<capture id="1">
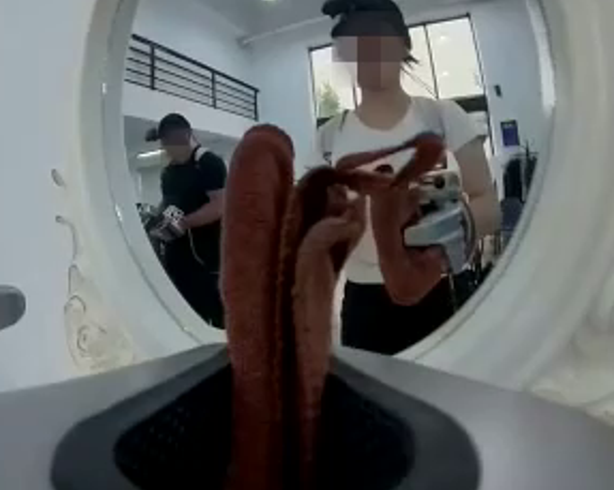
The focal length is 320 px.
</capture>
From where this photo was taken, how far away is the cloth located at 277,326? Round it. 10 cm
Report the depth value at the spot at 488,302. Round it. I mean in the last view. 20 cm
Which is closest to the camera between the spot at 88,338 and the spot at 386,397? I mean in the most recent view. The spot at 386,397
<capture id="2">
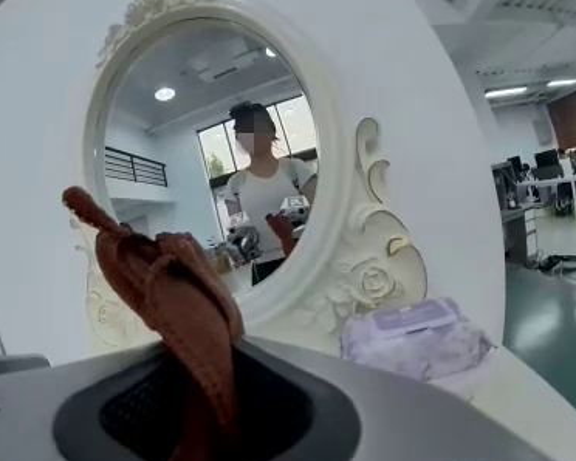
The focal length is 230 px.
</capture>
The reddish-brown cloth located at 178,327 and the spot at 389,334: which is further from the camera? The spot at 389,334
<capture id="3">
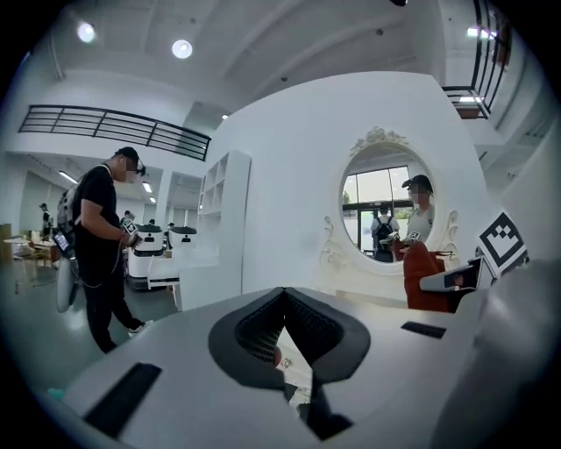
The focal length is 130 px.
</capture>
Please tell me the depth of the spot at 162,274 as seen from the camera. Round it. 82 cm
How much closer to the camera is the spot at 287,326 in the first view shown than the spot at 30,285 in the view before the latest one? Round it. 31 cm
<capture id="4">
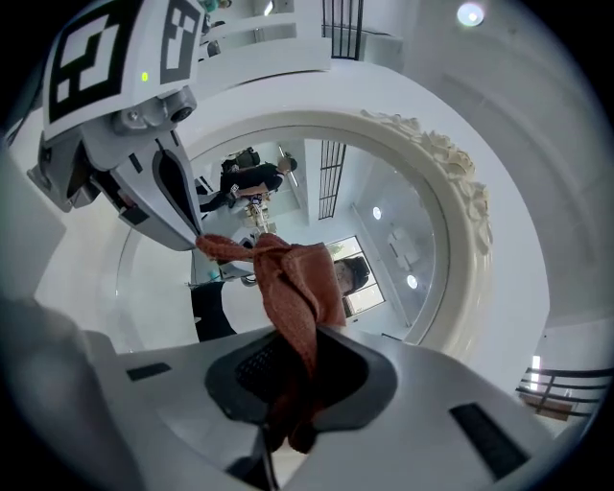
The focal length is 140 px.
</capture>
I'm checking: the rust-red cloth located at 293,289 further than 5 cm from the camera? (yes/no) Yes
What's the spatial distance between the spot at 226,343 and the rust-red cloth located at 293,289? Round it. 5 cm
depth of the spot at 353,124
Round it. 21 cm
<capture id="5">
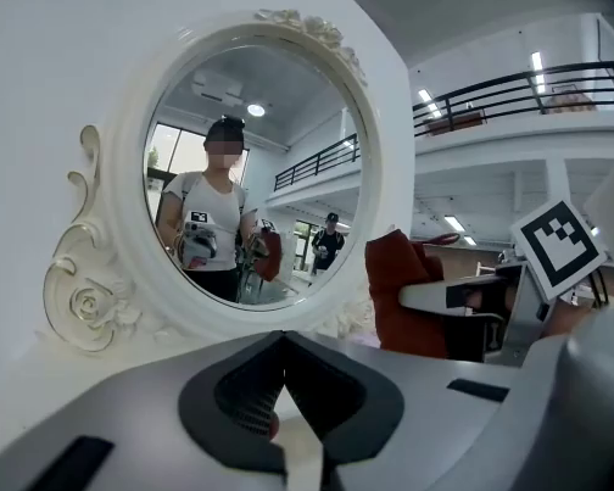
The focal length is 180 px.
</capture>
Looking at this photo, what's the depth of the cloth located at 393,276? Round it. 19 cm
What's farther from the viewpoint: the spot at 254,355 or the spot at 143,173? The spot at 143,173
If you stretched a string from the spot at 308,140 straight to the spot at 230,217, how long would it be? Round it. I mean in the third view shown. 92 cm
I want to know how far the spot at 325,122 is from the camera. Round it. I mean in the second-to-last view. 22 cm
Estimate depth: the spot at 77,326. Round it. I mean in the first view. 37 cm
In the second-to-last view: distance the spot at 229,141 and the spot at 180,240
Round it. 27 cm
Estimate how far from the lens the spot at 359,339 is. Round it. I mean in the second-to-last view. 7 cm
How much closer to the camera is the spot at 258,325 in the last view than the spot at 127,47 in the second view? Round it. 5 cm
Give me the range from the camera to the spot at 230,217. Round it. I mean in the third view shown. 117 cm
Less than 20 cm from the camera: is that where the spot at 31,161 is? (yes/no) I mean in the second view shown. No
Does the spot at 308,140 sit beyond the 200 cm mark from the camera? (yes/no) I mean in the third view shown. No
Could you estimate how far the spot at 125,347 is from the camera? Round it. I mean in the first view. 34 cm
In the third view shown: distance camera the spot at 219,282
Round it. 107 cm
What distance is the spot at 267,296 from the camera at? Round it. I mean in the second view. 36 cm
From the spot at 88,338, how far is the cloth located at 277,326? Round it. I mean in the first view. 38 cm
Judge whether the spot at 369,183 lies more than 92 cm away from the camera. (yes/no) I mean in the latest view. No
